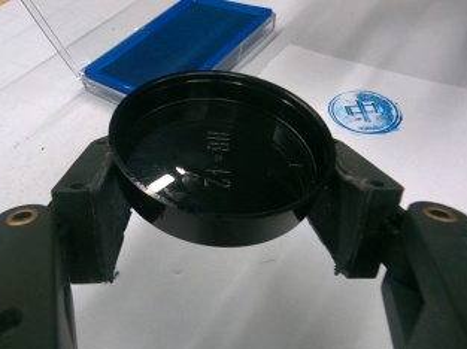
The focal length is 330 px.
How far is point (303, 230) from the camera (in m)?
0.156
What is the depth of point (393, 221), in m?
0.065
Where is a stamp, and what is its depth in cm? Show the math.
Pixel: (363, 111)
Endpoints: (330, 112), (400, 112)
Size in pixels = 400 − 330 = 70 px
True size ≈ 4.0 cm
Depth = focal length × true size ÷ size in pixels = 330 × 4.0 ÷ 70 = 18.9 cm
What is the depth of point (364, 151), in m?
0.179
